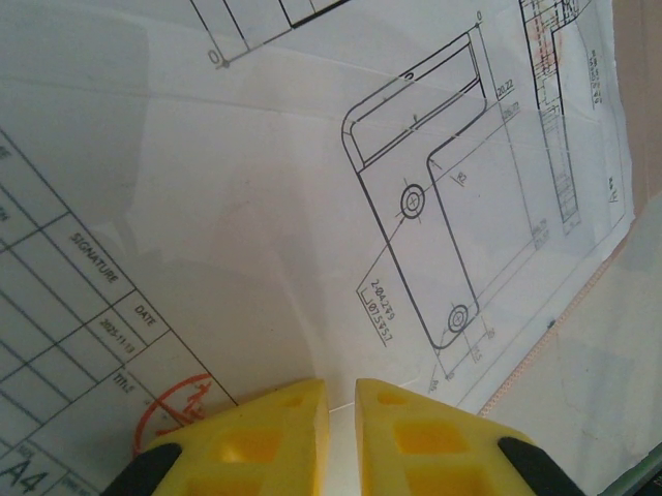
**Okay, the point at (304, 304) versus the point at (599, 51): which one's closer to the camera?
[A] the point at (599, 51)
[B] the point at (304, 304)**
[B]

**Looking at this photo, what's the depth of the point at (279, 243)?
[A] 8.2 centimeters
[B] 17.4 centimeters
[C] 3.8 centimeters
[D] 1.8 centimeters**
[A]

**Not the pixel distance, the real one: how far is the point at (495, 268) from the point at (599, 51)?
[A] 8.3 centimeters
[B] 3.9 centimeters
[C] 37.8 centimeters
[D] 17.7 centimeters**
[A]

